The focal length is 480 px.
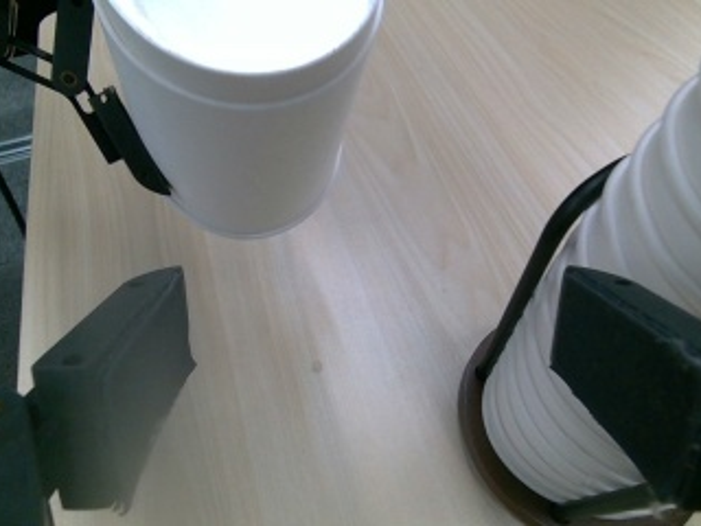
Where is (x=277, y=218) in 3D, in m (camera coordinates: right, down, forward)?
(-0.027, -0.016, 0.173)

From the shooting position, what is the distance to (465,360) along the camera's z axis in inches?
9.87

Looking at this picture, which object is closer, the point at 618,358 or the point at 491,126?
the point at 618,358

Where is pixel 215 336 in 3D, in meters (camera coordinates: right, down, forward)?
(-0.073, 0.040, 0.255)

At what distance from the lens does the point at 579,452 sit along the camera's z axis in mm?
164

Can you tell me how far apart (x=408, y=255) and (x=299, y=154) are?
15.6cm

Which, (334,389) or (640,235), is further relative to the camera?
(334,389)

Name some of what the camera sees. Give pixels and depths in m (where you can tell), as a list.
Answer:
- black wire holder (522, 294)
- held cup (237, 108): 0.116 m

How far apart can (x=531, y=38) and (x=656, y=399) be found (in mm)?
415

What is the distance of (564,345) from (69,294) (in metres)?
0.266

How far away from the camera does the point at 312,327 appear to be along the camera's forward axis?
25.9cm

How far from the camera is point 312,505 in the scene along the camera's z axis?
21.1 centimetres

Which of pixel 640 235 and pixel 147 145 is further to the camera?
pixel 147 145

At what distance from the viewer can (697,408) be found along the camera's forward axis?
0.220 feet

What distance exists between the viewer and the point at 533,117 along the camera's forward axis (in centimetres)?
35.8

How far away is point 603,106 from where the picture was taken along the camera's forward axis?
36.6 cm

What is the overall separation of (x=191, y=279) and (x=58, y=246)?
91mm

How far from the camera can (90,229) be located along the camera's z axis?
29.4cm
